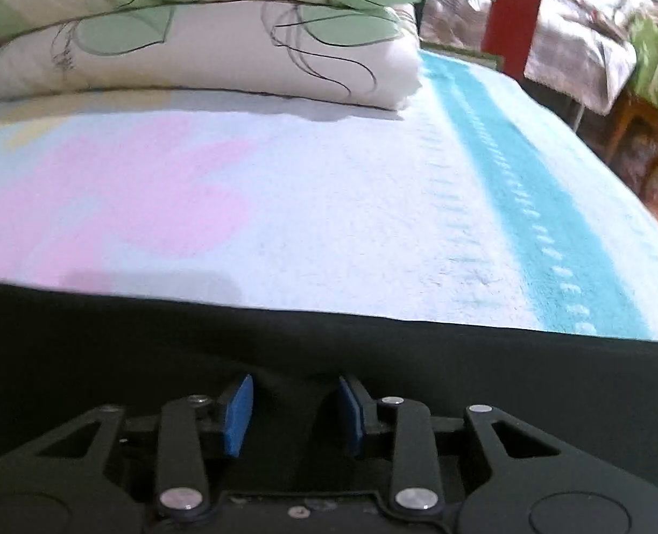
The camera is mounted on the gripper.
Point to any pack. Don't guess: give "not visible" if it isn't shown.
not visible
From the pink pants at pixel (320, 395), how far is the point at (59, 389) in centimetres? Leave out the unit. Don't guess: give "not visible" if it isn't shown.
not visible
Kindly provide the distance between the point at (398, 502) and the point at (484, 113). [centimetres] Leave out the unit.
53.9
